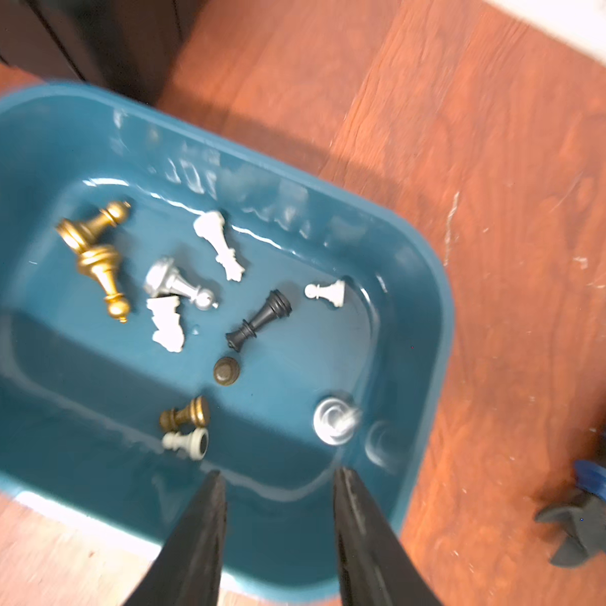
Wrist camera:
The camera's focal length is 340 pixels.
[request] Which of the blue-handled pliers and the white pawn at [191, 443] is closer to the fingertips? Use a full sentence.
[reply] For the white pawn at [191, 443] versus the blue-handled pliers, the item nearer the tool tip is the white pawn.
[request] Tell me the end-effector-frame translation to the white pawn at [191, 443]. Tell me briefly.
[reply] Go 2.2 inches left, 2.7 inches down and 3.0 inches forward.
